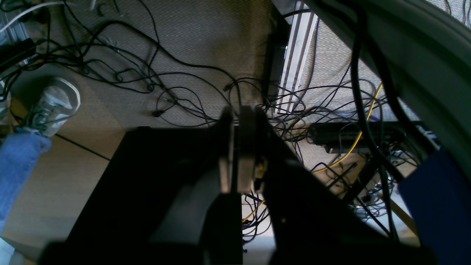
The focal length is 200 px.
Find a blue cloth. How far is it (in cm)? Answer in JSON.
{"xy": [23, 145], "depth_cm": 65.3}
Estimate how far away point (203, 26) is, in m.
0.599
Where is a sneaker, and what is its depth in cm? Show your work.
Pixel: (56, 107)
Endpoints: (37, 133), (71, 84)
Span in the image = √((71 − 37)² + (133 − 84)²) = 60 px
Physical span ≈ 21.9 cm
Distance from the camera = focal length × physical span / span in the image = 200 × 21.9 / 60 = 73.0 cm
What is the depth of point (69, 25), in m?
0.606
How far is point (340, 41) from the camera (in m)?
0.635
